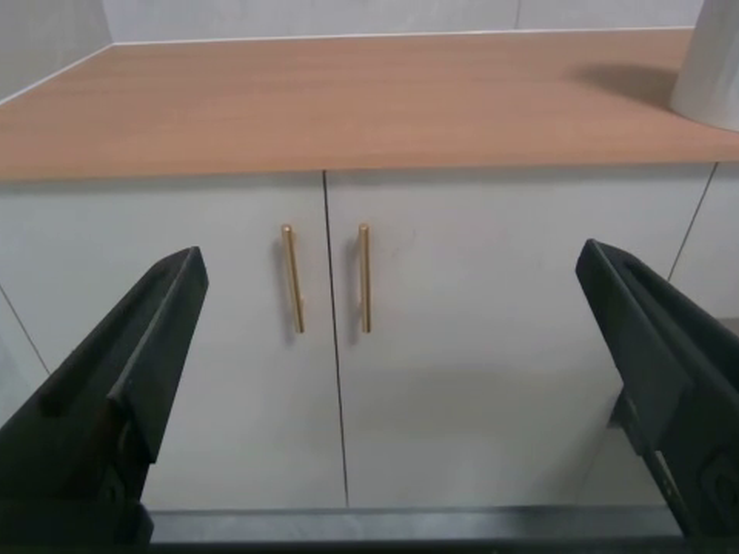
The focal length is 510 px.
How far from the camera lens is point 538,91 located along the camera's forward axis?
2.187 ft

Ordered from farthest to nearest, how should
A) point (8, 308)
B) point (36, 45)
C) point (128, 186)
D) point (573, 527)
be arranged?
1. point (573, 527)
2. point (36, 45)
3. point (8, 308)
4. point (128, 186)

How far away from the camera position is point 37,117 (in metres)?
0.60

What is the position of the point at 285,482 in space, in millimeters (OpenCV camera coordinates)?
(-147, 359, 869)

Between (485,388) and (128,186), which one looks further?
(485,388)

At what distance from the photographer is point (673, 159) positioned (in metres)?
0.51

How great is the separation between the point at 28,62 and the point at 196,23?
1.120 feet

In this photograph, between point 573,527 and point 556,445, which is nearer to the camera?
point 556,445

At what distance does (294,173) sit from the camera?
50.6 cm

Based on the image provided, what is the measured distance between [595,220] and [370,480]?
0.58 m

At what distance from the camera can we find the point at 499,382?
72.0 cm

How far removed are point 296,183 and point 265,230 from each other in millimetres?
68

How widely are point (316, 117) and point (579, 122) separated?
0.980 feet

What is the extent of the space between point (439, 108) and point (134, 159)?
349 millimetres

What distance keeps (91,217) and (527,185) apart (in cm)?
46.4

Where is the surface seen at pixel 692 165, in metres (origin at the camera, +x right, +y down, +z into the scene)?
(0.333, -0.115, 0.520)

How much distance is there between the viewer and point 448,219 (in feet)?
1.80

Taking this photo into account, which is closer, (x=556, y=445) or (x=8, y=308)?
(x=8, y=308)

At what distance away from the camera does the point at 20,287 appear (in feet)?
1.92

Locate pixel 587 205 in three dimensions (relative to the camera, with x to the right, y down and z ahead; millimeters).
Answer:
(235, -77, 545)

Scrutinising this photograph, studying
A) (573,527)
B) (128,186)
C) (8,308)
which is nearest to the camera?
(128,186)

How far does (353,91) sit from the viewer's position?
2.220 ft

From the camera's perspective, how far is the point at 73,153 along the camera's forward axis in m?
0.51
